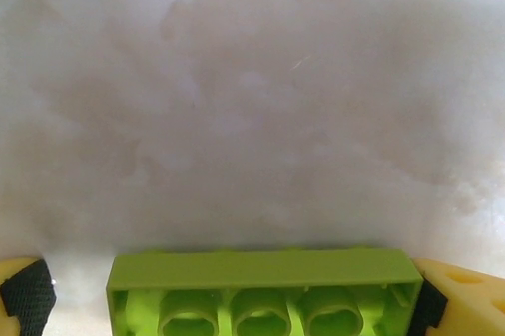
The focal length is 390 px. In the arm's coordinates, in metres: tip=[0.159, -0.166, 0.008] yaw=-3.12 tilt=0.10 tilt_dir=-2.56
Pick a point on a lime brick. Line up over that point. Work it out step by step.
Lime brick: at (263, 307)
Where the gripper would land: (220, 276)
Gap right in the image ~ 0.008 m
Gap up in the image ~ 0.004 m
Image right, in the arm's axes = (cos(yaw), sin(yaw)) = (cos(-3.12), sin(-3.12)) = (-1.000, -0.022)
Image up, in the arm's axes = (-sin(yaw), cos(yaw)) = (0.022, -1.000)
Move = gap right * image right + gap up * image up = 0.008 * (-1.000, -0.022) + 0.004 * (0.022, -1.000) = (-0.008, -0.004) m
New position = tip + move = (0.159, -0.166) + (-0.008, -0.004) = (0.151, -0.170) m
Distance to move = sqrt((-0.008)**2 + (-0.004)**2) = 0.009 m
Already lined up (within 0.02 m)? 0.009 < 0.02, so yes
